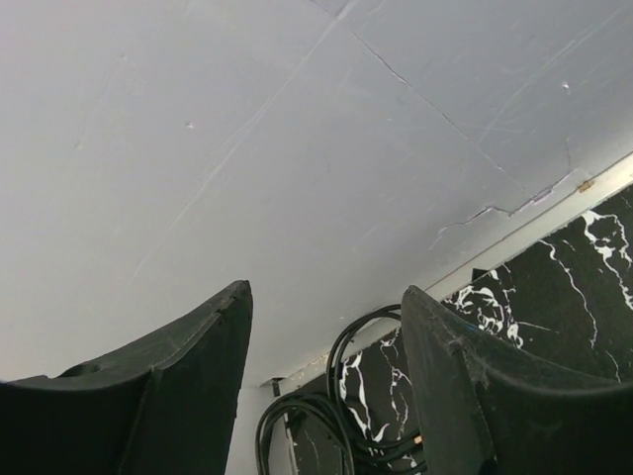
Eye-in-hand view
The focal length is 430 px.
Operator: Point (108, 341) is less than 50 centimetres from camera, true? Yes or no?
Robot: Yes.
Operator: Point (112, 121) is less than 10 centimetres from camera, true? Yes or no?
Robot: No.
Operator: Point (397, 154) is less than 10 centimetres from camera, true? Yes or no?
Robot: No.
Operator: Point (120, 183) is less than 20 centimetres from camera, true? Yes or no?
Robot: No.
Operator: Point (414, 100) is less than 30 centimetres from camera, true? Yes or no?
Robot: Yes.
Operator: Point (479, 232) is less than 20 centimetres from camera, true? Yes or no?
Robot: No.
